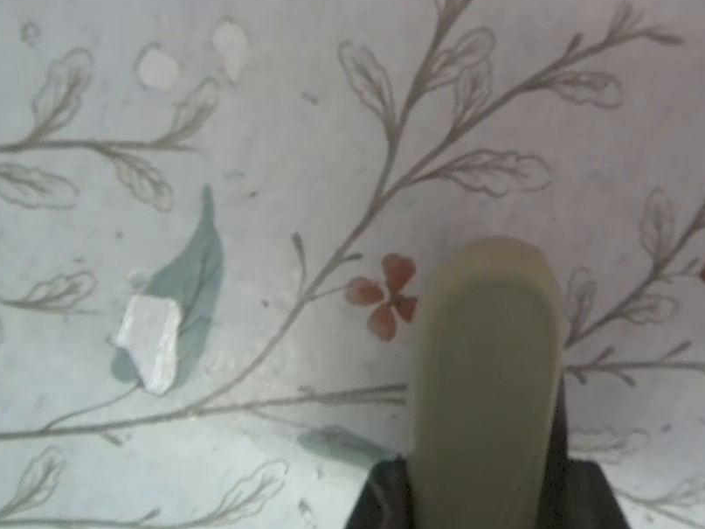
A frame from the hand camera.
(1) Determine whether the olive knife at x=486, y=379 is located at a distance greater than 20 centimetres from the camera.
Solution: No.
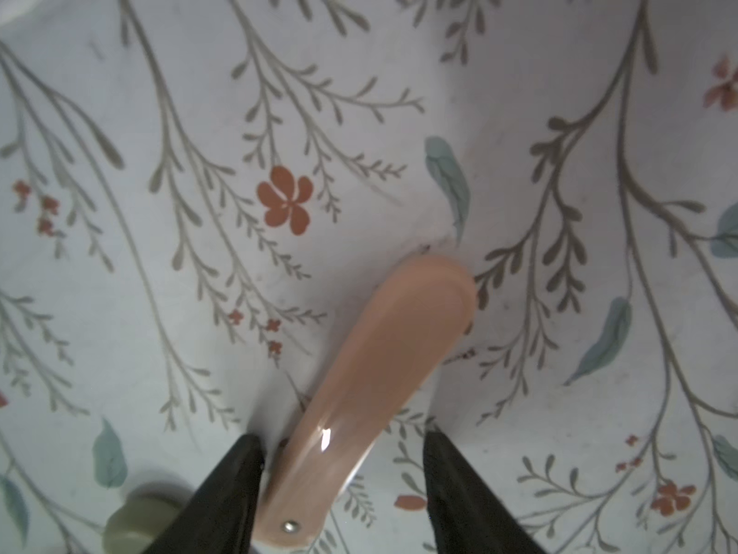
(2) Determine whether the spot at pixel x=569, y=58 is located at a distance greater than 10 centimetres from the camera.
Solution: No.
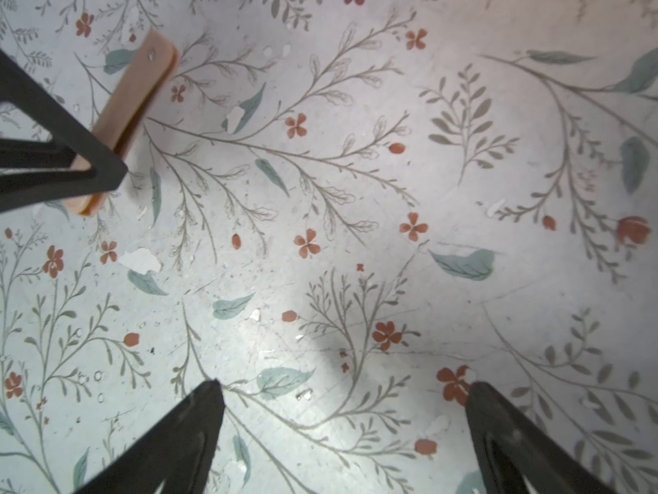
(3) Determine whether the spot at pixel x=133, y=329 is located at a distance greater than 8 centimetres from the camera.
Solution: Yes.
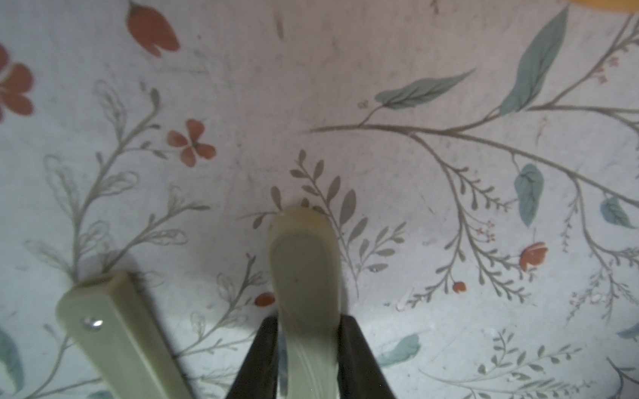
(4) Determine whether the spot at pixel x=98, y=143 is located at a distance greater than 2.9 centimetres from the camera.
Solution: Yes.
